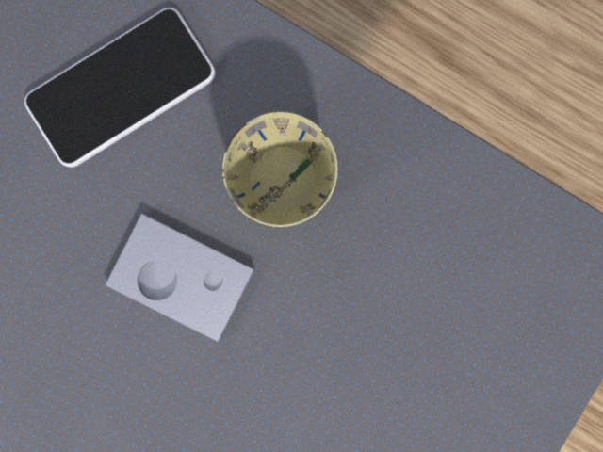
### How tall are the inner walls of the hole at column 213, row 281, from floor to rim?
~3 mm

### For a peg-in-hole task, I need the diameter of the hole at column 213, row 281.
~16 mm

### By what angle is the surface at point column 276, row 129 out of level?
~76°

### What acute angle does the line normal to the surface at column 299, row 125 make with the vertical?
~84°

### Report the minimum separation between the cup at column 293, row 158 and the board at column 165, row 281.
~43 mm

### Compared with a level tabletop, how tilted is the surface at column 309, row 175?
~1°

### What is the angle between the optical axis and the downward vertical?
~2°

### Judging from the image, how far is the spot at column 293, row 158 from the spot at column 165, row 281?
~147 mm

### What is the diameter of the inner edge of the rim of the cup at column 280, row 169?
~81 mm

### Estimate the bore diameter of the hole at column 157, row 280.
~33 mm

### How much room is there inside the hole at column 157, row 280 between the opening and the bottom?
~8 mm

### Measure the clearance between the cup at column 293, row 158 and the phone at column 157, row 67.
~67 mm

